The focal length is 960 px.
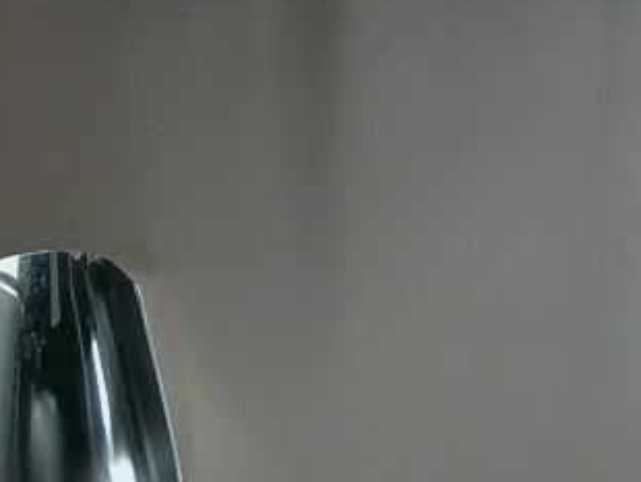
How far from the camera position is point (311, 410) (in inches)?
14.45

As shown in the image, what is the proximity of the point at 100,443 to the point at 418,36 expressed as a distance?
19.3 centimetres

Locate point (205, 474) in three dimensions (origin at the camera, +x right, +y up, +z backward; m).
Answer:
(-0.044, -0.090, -0.364)

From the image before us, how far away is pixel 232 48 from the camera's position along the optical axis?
1.193ft

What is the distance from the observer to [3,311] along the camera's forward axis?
339mm

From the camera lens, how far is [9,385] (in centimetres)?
33.5

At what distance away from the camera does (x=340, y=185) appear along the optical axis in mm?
367

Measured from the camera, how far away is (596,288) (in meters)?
0.376

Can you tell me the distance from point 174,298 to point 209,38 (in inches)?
3.94

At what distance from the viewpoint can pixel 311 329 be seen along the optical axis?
0.367 metres

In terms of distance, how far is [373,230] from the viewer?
1.210 ft

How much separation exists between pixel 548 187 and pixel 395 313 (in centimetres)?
7.7

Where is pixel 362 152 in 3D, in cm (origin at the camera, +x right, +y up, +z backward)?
(1.6, 3.4, -36.8)

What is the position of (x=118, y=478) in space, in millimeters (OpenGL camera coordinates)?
(-72, -84, -336)

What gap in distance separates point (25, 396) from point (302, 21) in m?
0.173

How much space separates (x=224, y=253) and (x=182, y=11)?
0.093 metres

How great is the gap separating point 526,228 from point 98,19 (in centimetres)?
18.2

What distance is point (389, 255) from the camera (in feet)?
1.211
